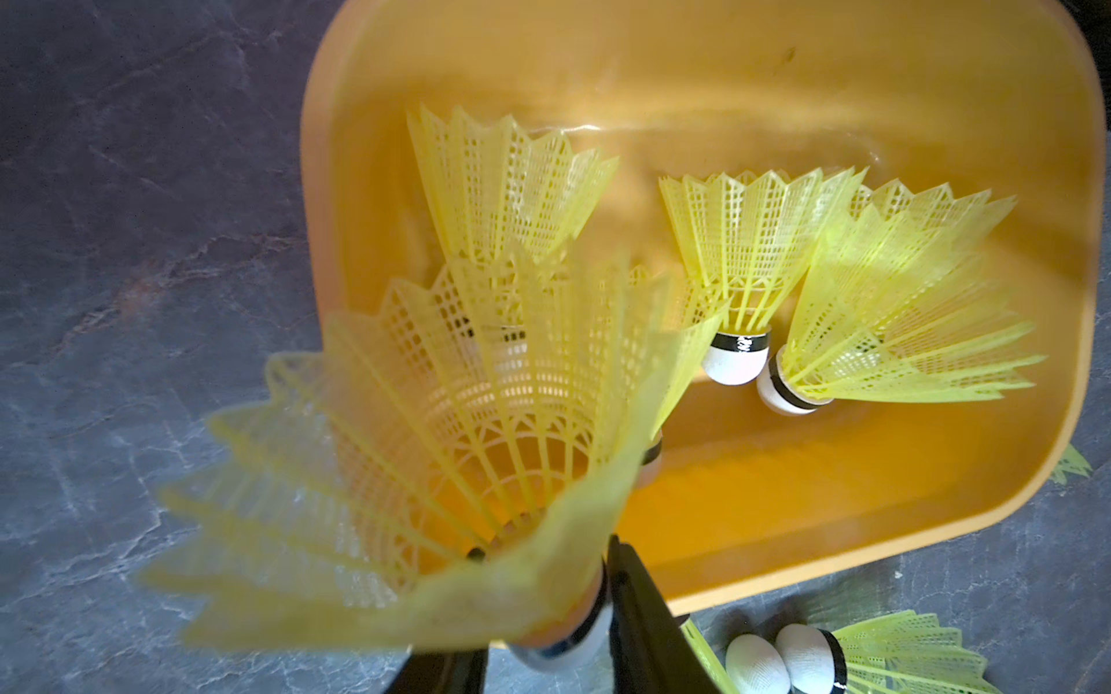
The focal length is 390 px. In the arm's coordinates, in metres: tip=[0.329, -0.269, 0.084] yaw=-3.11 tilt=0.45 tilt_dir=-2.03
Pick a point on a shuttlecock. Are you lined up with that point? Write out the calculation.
Shuttlecock: pixel (897, 652)
Spot straight below the gripper: (513, 458)
Offset right in the image ≈ 0.177 m
Offset up in the image ≈ -0.093 m
Image right, in the arm's axes = (cos(yaw), sin(yaw)) = (cos(-3.11), sin(-3.11)) = (-1.000, -0.032)
Image up, in the arm's axes = (-sin(yaw), cos(yaw)) = (0.032, -1.000)
Move = offset right × image right + offset up × image up = 0.177 × (-1.000, -0.032) + (-0.093) × (0.032, -1.000) = (-0.180, 0.087) m
Target = tip + move = (0.329, -0.269) + (-0.180, 0.087) = (0.149, -0.182) m
Length of the move = √((-0.180)² + 0.087²) = 0.200 m
Lined up (within 0.02 m)? 0.200 ≥ 0.02, so no
